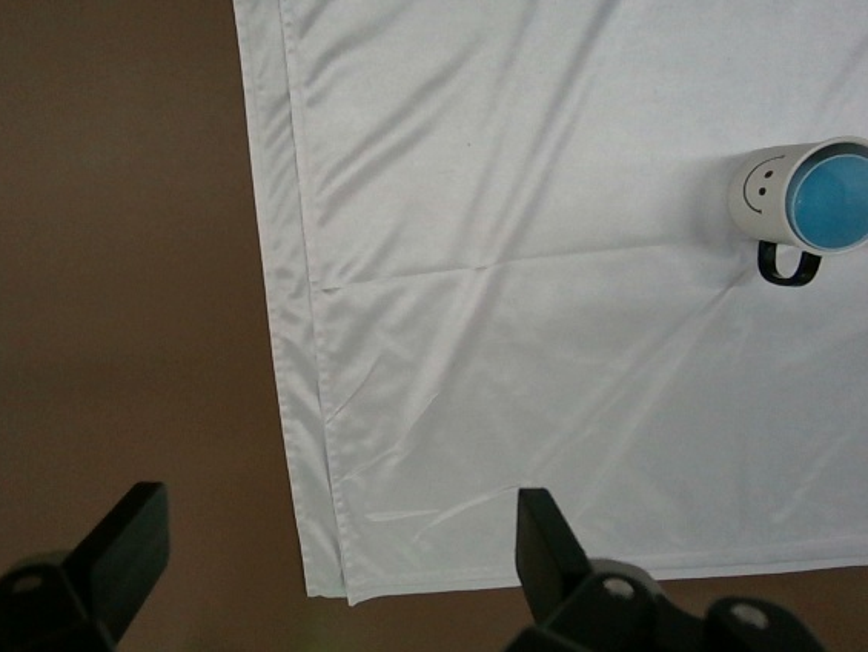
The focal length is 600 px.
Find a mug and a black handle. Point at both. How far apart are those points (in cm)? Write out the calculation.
Mug: pixel (795, 194), depth ≈ 47.5 cm
Black handle: pixel (808, 266), depth ≈ 50.0 cm
Gap in the image plane ≈ 6.4 cm
Depth gap = 50.0 − 47.5 = 2.5 cm
Total distance = √(gap in the image plane² + depth gap²) = √(6.4² + 2.5²) = 6.9 cm
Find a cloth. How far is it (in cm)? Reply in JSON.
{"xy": [504, 109], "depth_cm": 54.4}
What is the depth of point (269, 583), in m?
0.637
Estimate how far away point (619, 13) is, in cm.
52.8
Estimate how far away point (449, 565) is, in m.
0.633
